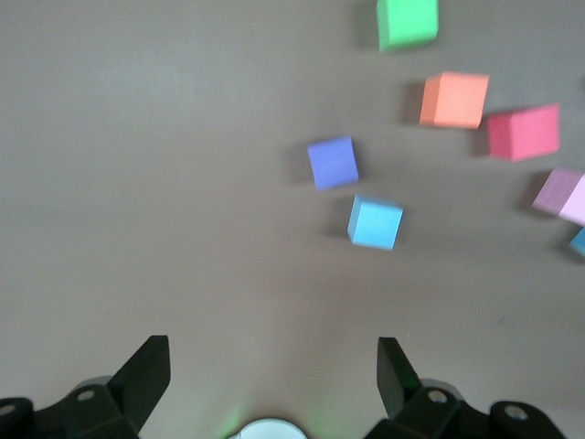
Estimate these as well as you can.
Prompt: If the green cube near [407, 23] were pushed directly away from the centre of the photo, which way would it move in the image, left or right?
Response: Right

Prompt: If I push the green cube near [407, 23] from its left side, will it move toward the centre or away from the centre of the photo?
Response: Away from the centre

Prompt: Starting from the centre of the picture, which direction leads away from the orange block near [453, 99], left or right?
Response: Left

